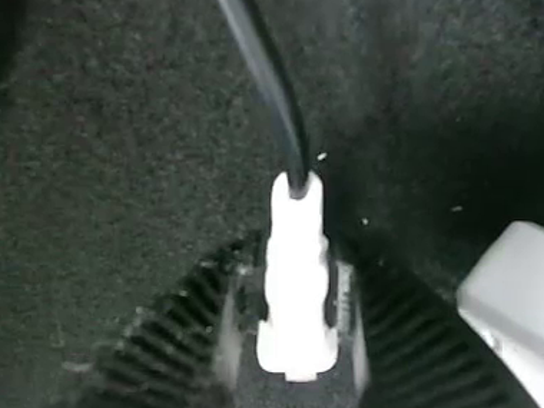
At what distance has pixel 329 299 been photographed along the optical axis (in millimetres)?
119

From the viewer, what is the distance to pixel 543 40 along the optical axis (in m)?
0.10

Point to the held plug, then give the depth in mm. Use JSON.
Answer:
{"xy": [297, 246], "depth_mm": 110}

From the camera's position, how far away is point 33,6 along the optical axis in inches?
4.13

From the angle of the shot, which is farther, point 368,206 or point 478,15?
point 368,206

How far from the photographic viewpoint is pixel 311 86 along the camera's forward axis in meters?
0.11

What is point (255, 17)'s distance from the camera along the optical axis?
0.08 meters

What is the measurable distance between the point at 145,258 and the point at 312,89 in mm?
52

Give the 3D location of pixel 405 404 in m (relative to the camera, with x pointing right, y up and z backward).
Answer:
(0.018, -0.027, -0.089)

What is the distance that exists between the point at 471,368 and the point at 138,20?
2.88 inches

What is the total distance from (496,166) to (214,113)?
0.05 m

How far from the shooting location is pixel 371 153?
0.372 feet

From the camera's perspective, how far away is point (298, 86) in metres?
0.11

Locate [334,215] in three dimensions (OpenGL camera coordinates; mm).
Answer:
(12, -2, -122)

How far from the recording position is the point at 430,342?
98mm

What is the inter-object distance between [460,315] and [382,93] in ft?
0.12

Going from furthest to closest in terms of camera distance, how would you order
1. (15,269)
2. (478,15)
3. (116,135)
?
1. (15,269)
2. (116,135)
3. (478,15)

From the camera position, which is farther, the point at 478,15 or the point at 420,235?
the point at 420,235
